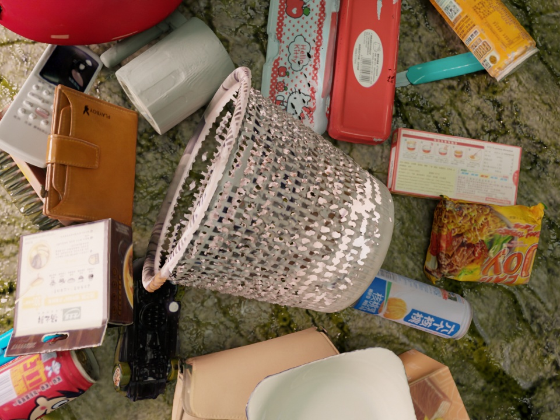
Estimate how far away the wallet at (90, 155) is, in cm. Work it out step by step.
Edge pixels: (73, 90), (64, 224)
Actual size ≈ 13.9 cm
Apparent size = √((73 - 64)² + (224 - 90)²) = 134 px
Focal length ≈ 540 px
Depth = focal length · actual size / apparent size = 540 · 13.9 / 134 = 56.0 cm
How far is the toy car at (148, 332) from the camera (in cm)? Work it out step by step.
Edge pixels: (144, 257), (129, 399)
Actual size ≈ 15.4 cm
Apparent size = √((144 - 129)² + (399 - 257)²) = 143 px
Depth = focal length · actual size / apparent size = 540 · 15.4 / 143 = 58.2 cm
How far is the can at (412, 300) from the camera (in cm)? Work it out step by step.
Edge pixels: (366, 289), (470, 322)
Actual size ≈ 12.6 cm
Apparent size = √((470 - 366)² + (322 - 289)²) = 109 px
Depth = focal length · actual size / apparent size = 540 · 12.6 / 109 = 62.4 cm
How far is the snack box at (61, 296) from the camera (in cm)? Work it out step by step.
Edge pixels: (70, 225), (70, 349)
Actual size ≈ 12.5 cm
Apparent size = 349 - 225 = 124 px
Depth = focal length · actual size / apparent size = 540 · 12.5 / 124 = 54.4 cm
